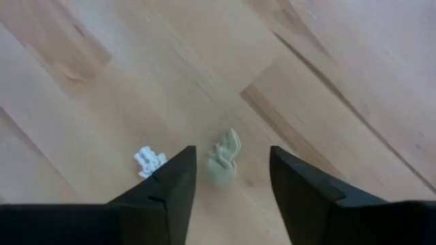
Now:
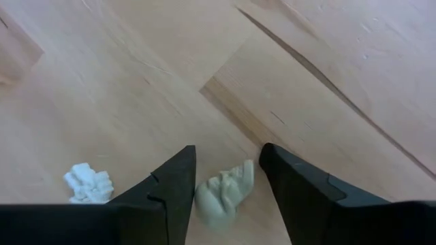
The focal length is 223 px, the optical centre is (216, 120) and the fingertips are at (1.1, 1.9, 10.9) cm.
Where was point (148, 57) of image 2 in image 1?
[200, 65]
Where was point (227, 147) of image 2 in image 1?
[258, 136]
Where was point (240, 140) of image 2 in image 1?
[268, 132]
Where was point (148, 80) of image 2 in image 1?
[198, 83]
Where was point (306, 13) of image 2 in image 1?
[325, 40]
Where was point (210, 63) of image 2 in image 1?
[249, 73]
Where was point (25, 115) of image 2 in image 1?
[99, 106]
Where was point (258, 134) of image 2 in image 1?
[282, 129]
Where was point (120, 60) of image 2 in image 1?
[176, 66]
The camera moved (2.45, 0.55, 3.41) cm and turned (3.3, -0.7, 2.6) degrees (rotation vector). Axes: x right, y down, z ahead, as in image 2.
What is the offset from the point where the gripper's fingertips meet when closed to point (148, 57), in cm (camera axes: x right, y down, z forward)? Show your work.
Same point in image 1: (200, 65)
Lens distortion: small
With the camera's turn undone = (200, 65) rotated by (-3.3, 0.7, -2.6) degrees = (201, 79)
Disparity in x = 201 − 148 = 53 px
Pixels from centre = 201 − 216 = -15 px
Depth = (focal length × move right − pixels from centre × move ahead) / disparity = (223 × 2.45 − (-15) × 3.41) / 53 = (546.35 − (-51.15)) / 53 = 597.5 / 53 = 11.3 cm
Right of the camera = (x − centre x) × depth / focal length = (148 − 216) × 11.3 / 223 = -3.4 cm
Down from the camera = (y − centre y) × depth / focal length = (57 − 120) × 11.3 / 223 = -3.2 cm
From the fingertips = (right, down, depth) − fingertips = (-3.4, -3.2, 11.3) − (1.1, 1.9, 10.9) = (-4.5, -5.1, 0.4) cm
If I closed now, would that point be between the fingertips? no
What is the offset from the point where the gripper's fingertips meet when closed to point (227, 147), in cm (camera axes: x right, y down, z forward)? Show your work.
Same point in image 1: (258, 136)
Lens distortion: small
With the camera's turn undone = (258, 136) rotated by (-3.3, 0.7, -2.6) degrees = (262, 147)
Disparity in x = 262 − 227 = 35 px
Pixels from centre = 262 − 216 = 46 px
Depth = (focal length × move right − pixels from centre × move ahead) / disparity = (223 × 2.45 − 46 × 3.41) / 35 = (546.35 − 156.86) / 35 = 389.49 / 35 = 11.1 cm
Right of the camera = (x − centre x) × depth / focal length = (227 − 216) × 11.1 / 223 = 0.5 cm
Down from the camera = (y − centre y) × depth / focal length = (147 − 120) × 11.1 / 223 = 1.3 cm
From the fingertips = (right, down, depth) − fingertips = (0.5, 1.3, 11.1) − (1.1, 1.9, 10.9) = (-0.6, -0.6, 0.2) cm
If I closed now, would that point be between the fingertips? yes
